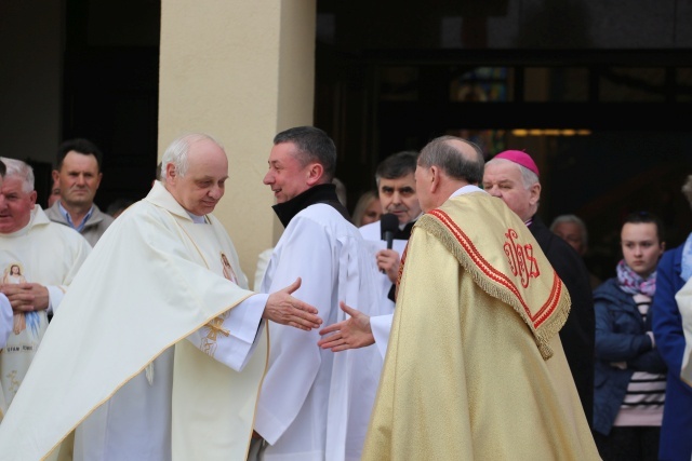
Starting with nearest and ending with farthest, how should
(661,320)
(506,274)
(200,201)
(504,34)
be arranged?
1. (506,274)
2. (200,201)
3. (661,320)
4. (504,34)

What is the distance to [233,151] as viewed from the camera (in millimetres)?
12772

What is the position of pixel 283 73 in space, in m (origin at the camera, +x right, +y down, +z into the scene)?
(-0.36, -0.91, 12.94)

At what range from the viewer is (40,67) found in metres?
17.9

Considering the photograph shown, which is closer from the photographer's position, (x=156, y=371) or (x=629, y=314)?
(x=156, y=371)

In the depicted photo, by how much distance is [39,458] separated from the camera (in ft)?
31.4

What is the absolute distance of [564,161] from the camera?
1936 centimetres

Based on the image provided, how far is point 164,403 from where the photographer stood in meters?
10.2

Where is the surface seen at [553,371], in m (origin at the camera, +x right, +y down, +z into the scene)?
(0.81, 0.56, 8.80)

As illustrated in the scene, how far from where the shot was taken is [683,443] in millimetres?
11865

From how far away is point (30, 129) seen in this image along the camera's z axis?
58.6ft

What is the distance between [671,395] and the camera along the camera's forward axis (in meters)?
12.1

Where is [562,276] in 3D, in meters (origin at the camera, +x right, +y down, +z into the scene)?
(1.03, 0.22, 10.67)

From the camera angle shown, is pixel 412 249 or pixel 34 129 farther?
pixel 34 129

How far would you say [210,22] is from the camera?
13.0 metres

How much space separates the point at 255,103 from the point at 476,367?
4.75 m

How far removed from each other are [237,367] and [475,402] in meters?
1.55

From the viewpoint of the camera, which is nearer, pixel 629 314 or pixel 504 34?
pixel 629 314

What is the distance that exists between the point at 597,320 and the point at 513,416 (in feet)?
15.7

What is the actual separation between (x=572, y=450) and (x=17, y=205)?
434cm

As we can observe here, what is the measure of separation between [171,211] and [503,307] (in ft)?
7.37

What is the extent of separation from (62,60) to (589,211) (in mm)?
4770

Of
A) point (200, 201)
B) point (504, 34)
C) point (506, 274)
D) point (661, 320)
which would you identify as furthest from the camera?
point (504, 34)
